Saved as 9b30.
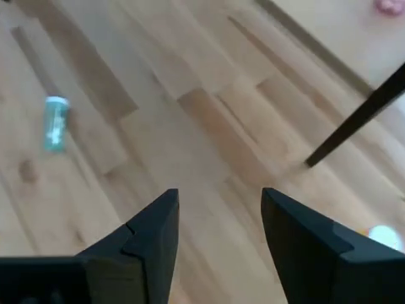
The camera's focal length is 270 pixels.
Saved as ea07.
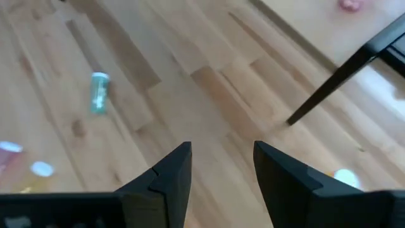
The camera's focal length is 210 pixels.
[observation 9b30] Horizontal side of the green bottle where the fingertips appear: right
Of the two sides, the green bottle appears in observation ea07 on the left.
